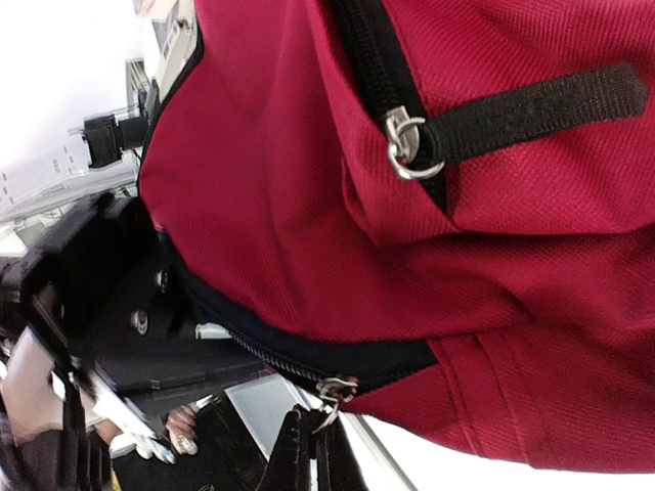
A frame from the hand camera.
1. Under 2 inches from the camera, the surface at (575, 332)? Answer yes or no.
No.
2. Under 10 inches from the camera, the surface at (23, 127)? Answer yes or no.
No.
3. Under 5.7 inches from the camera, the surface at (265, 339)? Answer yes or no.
Yes.
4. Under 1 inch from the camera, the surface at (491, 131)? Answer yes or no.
No.
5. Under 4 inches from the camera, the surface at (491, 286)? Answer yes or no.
Yes.
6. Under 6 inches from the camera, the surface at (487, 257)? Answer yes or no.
Yes.
